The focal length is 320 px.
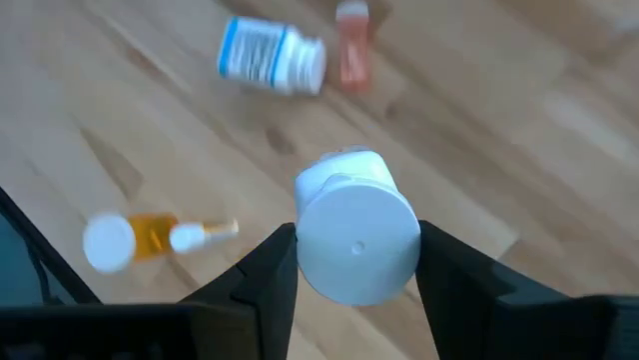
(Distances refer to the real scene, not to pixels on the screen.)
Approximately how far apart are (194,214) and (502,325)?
0.30m

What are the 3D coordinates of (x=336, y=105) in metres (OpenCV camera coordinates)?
(0.009, -0.066, 0.284)

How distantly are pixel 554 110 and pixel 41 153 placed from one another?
1.677 feet

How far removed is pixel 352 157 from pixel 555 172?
20.4 centimetres

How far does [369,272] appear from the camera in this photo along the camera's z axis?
100mm

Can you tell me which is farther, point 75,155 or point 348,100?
point 75,155

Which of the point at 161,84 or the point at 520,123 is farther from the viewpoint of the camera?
the point at 161,84

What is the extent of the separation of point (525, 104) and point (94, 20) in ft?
1.43

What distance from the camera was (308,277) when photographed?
10.1 centimetres

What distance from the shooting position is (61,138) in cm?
35.6

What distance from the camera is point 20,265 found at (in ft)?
1.15

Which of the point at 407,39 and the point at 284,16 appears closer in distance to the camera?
the point at 407,39

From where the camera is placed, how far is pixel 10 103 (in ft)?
1.23

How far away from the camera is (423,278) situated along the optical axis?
0.302 ft

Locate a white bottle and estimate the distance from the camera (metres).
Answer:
(356, 240), 0.099 metres

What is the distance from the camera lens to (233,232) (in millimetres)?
302

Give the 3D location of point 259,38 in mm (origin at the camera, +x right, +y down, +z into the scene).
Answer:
(-54, -115, 260)

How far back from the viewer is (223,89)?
310mm
